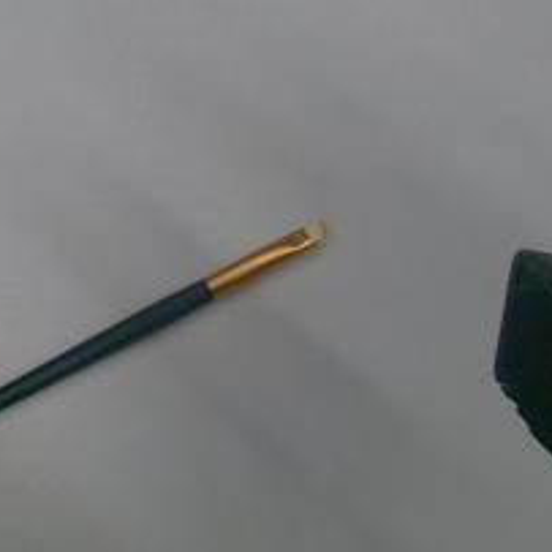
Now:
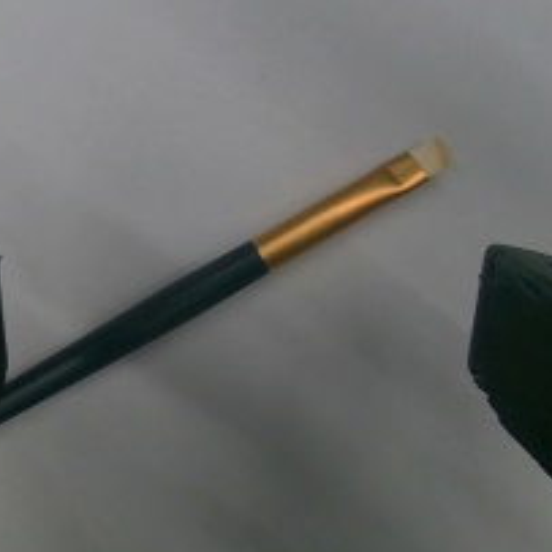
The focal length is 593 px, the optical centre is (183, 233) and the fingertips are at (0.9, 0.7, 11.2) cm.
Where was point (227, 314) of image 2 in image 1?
[185, 329]
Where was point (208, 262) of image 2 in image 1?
[171, 293]
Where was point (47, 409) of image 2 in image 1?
[29, 406]
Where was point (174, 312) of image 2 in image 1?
[148, 324]
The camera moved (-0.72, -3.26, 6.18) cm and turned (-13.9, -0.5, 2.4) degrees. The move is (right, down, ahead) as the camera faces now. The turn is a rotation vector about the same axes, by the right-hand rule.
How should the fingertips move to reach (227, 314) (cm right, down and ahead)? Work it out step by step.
In image 1: (185, 329)
Lens distortion: small
With the camera's turn undone = (185, 329) rotated by (13.9, 0.5, -2.4) degrees = (191, 184)
Disparity in y = 184 − 314 = -130 px
Pixels from centre = 184 − 233 = -49 px
Depth = (focal length × move down − pixels from centre × move ahead) ÷ disparity = (593 × (-3.26) − (-49) × 6.18) ÷ (-130) = (-1933.18 − (-302.82)) ÷ (-130) = -1630.36 ÷ (-130) = 12.5 cm
Right of the camera = (x − centre x) × depth ÷ focal length = (227 − 183) × 12.5 ÷ 593 = 0.9 cm
Down from the camera = (y − centre y) × depth ÷ focal length = (314 − 233) × 12.5 ÷ 593 = 1.7 cm
From the fingertips = (right, down, depth) − fingertips = (0.9, 1.7, 12.5) − (0.9, 0.7, 11.2) = (0.0, 1.0, 1.3) cm
Between the fingers? maybe
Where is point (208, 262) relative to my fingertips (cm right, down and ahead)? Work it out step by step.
In image 1: (171, 293)
Lens distortion: small
With the camera's turn undone = (171, 293) rotated by (13.9, 0.5, -2.4) degrees = (176, 149)
Disparity in y = 149 − 262 = -113 px
Pixels from centre = 149 − 233 = -84 px
Depth = (focal length × move down − pixels from centre × move ahead) ÷ disparity = (593 × (-3.26) − (-84) × 6.18) ÷ (-113) = (-1933.18 − (-519.12)) ÷ (-113) = -1414.06 ÷ (-113) = 12.5 cm
Right of the camera = (x − centre x) × depth ÷ focal length = (208 − 183) × 12.5 ÷ 593 = 0.5 cm
Down from the camera = (y − centre y) × depth ÷ focal length = (262 − 233) × 12.5 ÷ 593 = 0.6 cm
From the fingertips = (right, down, depth) − fingertips = (0.5, 0.6, 12.5) − (0.9, 0.7, 11.2) = (-0.4, -0.1, 1.3) cm
Between the fingers? maybe
